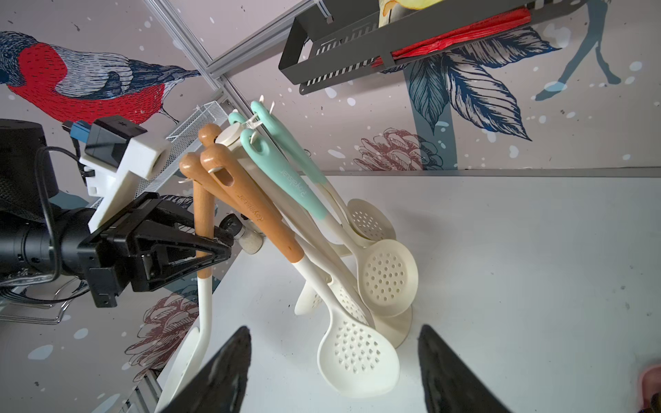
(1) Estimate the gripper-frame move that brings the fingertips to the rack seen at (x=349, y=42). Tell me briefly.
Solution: 2.2cm to the right, 13.1cm up and 31.6cm forward, gripper frame.
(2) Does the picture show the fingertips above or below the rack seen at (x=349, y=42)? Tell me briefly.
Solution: In the picture, the fingertips are below the rack seen at (x=349, y=42).
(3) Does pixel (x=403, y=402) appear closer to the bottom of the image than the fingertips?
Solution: Yes.
